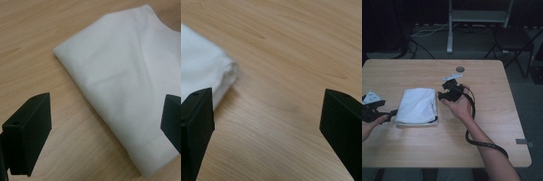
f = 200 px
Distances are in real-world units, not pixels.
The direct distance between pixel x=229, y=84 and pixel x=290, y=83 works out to 2.5 inches.
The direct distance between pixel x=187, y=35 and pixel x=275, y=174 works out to 5.3 inches.
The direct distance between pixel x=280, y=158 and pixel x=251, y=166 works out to 0.9 inches.
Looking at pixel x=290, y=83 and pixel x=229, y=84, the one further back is pixel x=290, y=83.
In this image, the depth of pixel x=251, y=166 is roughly 6.1 inches.
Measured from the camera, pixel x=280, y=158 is 6.3 inches away.
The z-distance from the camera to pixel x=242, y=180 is 5.8 inches.
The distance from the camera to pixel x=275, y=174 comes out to 6.0 inches.
